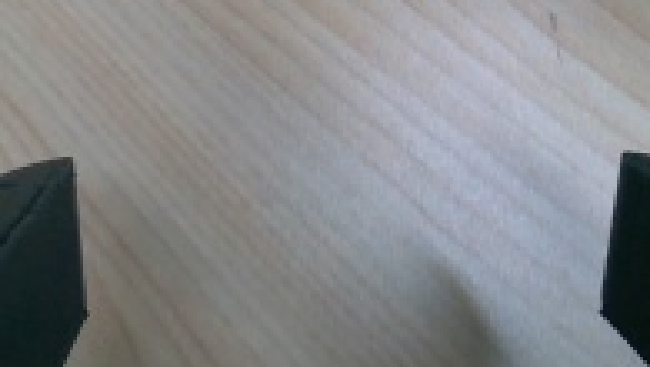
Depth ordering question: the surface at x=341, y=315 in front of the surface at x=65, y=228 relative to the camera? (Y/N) N.
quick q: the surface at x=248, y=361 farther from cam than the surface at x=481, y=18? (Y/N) N.
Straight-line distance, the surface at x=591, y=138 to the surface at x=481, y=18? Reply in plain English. The distance of the surface at x=591, y=138 from the surface at x=481, y=18 is about 3.0 cm.
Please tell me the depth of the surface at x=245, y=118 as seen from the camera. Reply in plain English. The depth of the surface at x=245, y=118 is 12.5 cm.
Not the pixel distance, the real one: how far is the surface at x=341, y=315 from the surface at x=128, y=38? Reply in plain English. The direct distance between the surface at x=341, y=315 and the surface at x=128, y=38 works out to 6.0 cm.
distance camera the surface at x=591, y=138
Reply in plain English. The surface at x=591, y=138 lies at roughly 13.6 cm from the camera.
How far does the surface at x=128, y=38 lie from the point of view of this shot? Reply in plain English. Looking through the camera, the surface at x=128, y=38 is about 12.4 cm away.
